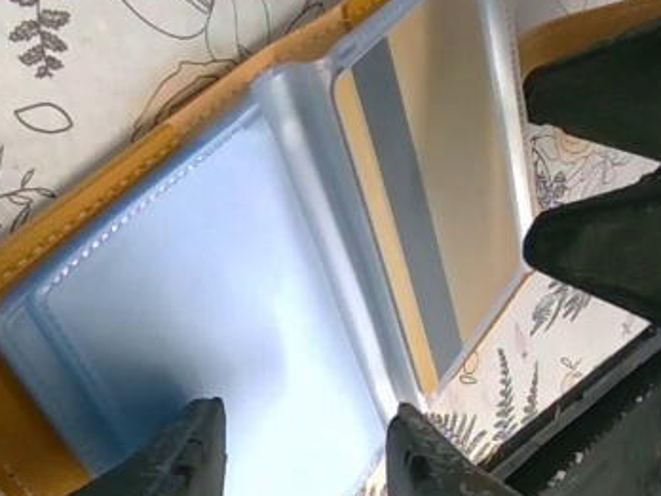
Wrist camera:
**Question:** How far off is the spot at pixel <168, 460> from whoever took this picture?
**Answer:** 10.6 cm

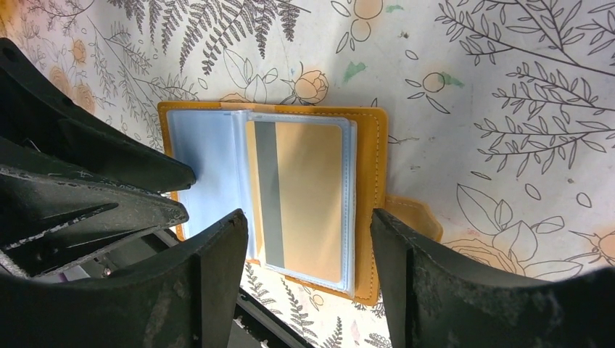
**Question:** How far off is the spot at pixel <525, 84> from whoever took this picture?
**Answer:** 11.1 cm

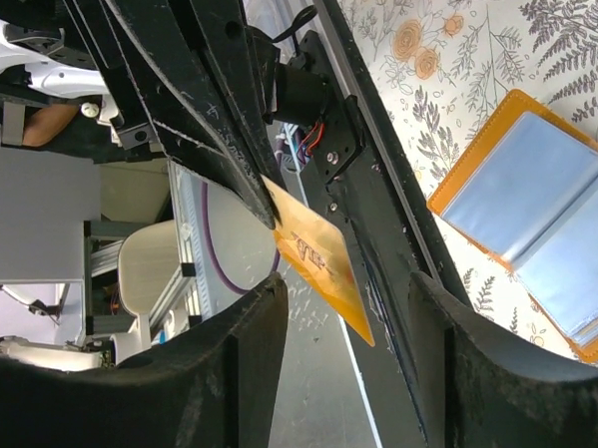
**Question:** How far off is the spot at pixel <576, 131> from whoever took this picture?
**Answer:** 24.8 cm

